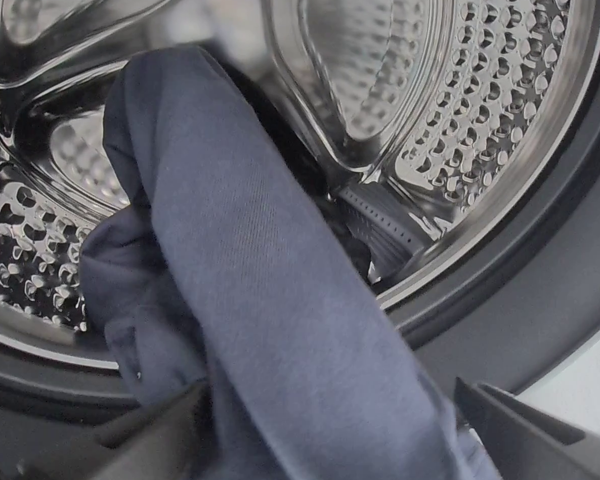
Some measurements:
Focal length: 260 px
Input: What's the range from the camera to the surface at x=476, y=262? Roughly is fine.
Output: Approx. 0.12m
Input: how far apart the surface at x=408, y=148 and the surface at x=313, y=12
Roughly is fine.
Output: Approx. 0.19m
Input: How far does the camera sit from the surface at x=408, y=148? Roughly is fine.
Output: Approx. 0.31m
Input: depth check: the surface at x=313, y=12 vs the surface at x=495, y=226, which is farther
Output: The surface at x=313, y=12
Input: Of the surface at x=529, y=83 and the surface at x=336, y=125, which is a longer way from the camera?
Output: The surface at x=336, y=125
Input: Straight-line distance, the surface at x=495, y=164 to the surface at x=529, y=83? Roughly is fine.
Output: Approx. 0.09m
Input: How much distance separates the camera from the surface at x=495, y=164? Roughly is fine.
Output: Approx. 0.22m
